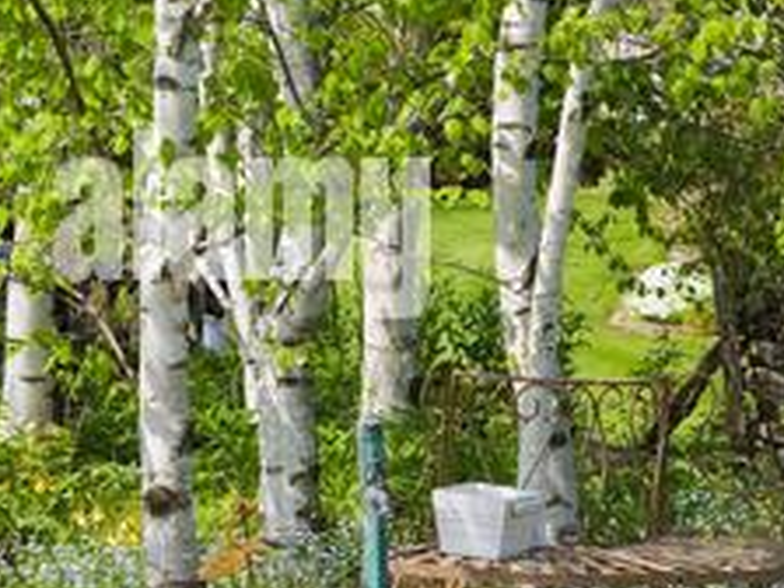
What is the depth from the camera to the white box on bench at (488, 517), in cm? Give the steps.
Opposite edges: (434, 521), (546, 521)
Real size across the view: about 36.4 cm
Size in pixels = 546 - 434 = 112 px
Focal length: about 2450 px
Distance = focal length * real size / size in pixels = 2450 * 36.4 / 112 = 796.2 cm
